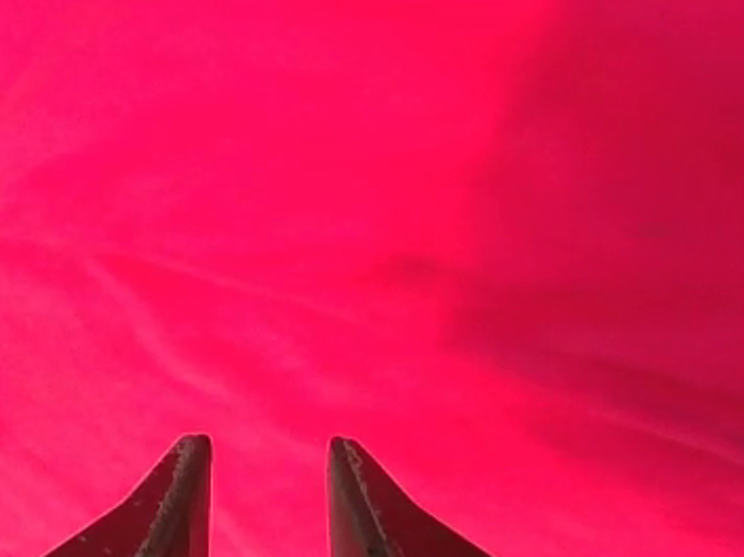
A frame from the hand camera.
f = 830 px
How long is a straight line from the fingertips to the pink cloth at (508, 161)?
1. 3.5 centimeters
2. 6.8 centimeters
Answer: 2
